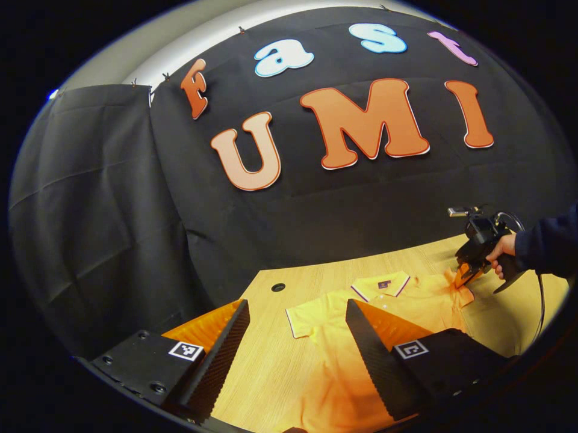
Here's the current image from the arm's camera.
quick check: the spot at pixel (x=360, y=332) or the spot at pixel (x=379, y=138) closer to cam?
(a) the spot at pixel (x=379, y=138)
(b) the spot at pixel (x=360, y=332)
(b) the spot at pixel (x=360, y=332)
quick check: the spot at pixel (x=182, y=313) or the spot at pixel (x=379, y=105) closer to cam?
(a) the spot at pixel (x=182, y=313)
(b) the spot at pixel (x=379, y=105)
(b) the spot at pixel (x=379, y=105)
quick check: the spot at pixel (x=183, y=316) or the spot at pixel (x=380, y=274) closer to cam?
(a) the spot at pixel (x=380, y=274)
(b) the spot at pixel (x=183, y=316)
(a) the spot at pixel (x=380, y=274)
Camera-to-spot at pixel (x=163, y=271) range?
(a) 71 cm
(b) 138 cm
(a) 71 cm
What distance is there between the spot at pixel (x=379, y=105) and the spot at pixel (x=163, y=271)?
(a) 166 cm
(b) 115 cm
(b) 115 cm
